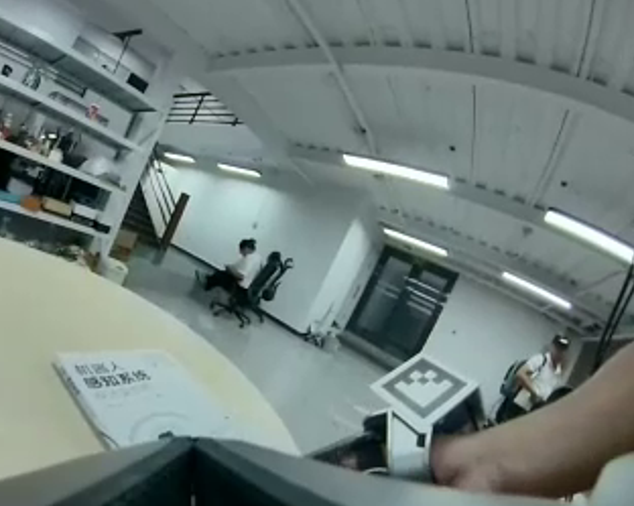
1. Which is closest to the camera between the surface at (104,200) and the surface at (204,57)?
surface at (104,200)
2. i need the depth for the surface at (350,141)
(in m) Leave out the unit.
4.25
3. What's the camera's distance to the surface at (301,92) (m)? Leave out the unit.
3.49
4. Please tell me whether the surface at (437,59) or the surface at (5,297) is farther from the camera.
surface at (437,59)
5. Depth estimate for the surface at (226,305), please. (in m) Leave out the unit.
4.29
